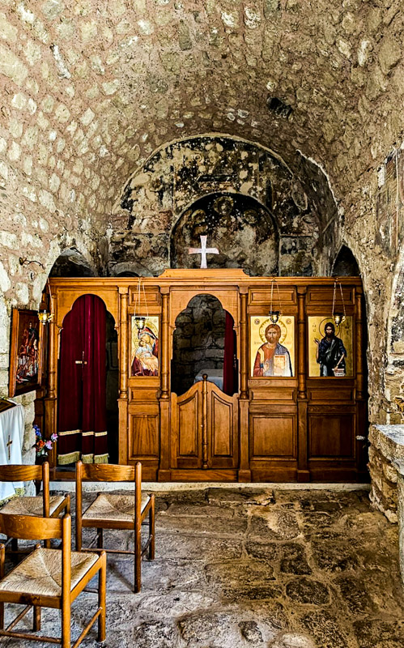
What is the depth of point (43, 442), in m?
4.551
